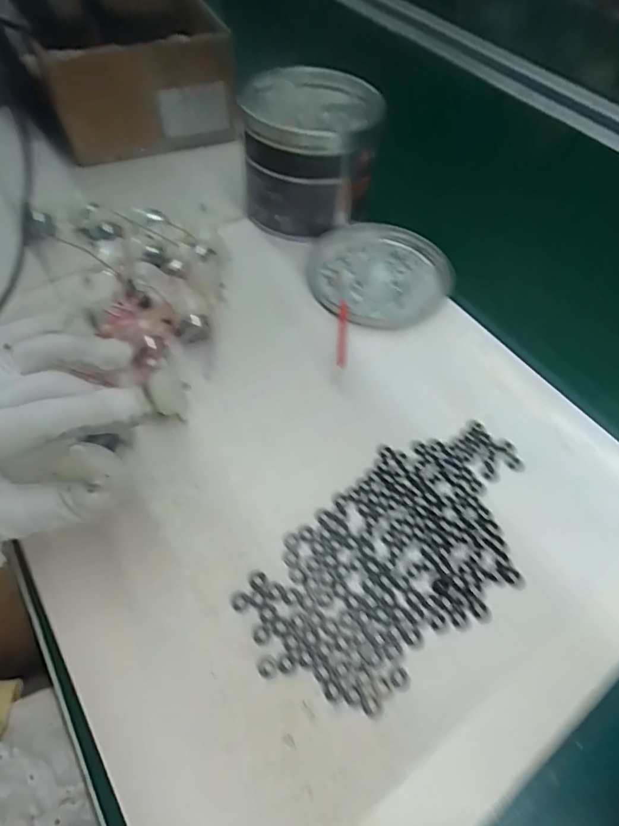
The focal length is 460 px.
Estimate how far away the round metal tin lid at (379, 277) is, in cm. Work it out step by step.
Edges: (306, 274), (454, 274)
Real size ≈ 14.1 cm
Apparent size = 454 − 306 = 148 px
Depth = focal length × real size ÷ apparent size = 460 × 14.1 ÷ 148 = 43.8 cm
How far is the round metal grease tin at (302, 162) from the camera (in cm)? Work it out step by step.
Edges: (309, 66), (309, 239)
Real size ≈ 17.1 cm
Apparent size = 239 − 66 = 173 px
Depth = focal length × real size ÷ apparent size = 460 × 17.1 ÷ 173 = 45.5 cm
